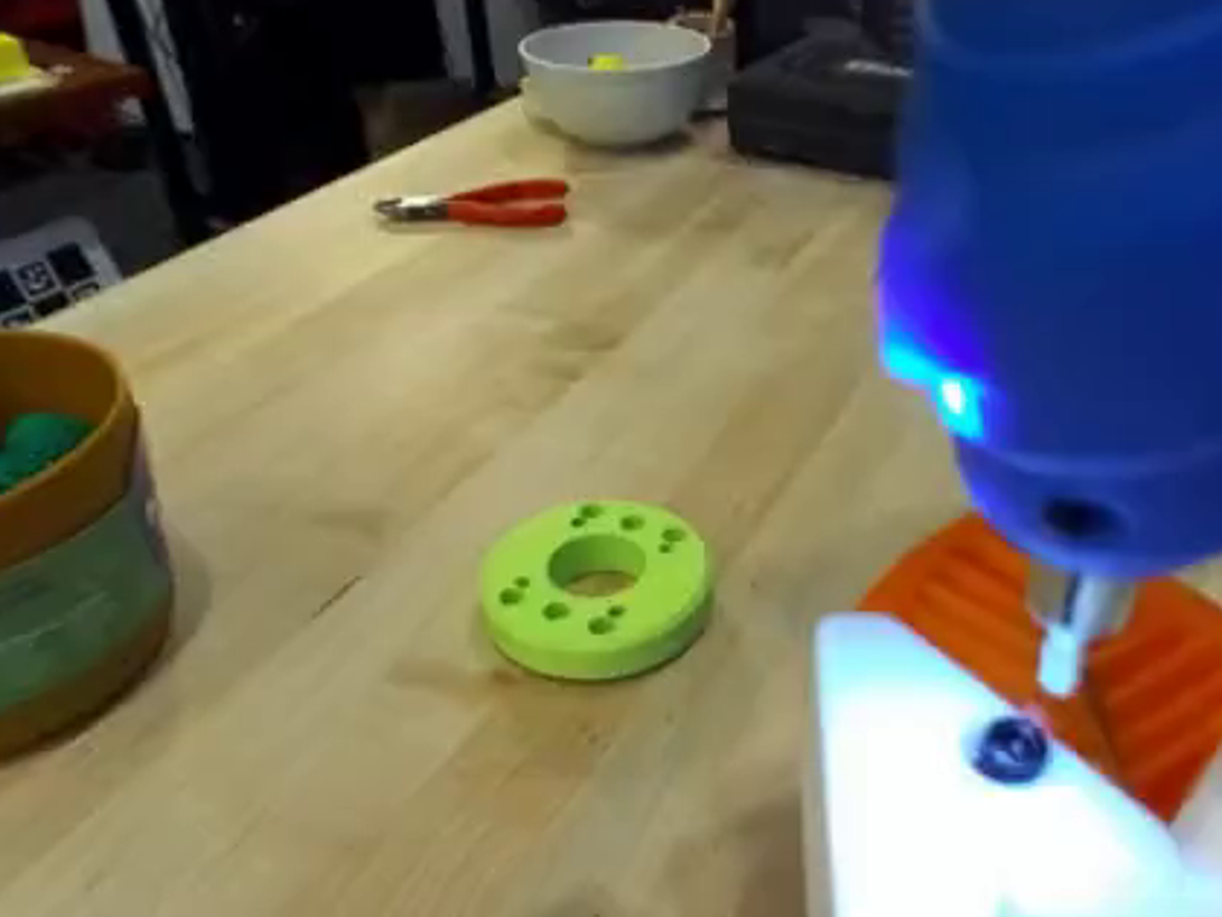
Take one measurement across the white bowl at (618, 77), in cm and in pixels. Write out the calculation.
Real span ≈ 14.4 cm
Edges: (522, 84), (708, 84)
Apparent span = 708 − 522 = 186 px
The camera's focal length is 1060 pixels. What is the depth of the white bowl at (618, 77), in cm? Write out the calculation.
Depth = focal length × real span ÷ apparent span = 1060 × 14.4 ÷ 186 = 82.1 cm
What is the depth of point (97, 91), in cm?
134.7
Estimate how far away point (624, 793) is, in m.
0.347
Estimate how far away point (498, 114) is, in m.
0.929
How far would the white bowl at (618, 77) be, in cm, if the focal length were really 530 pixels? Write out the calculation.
Depth = focal length × real span ÷ apparent span = 530 × 14.4 ÷ 186 = 41.0 cm
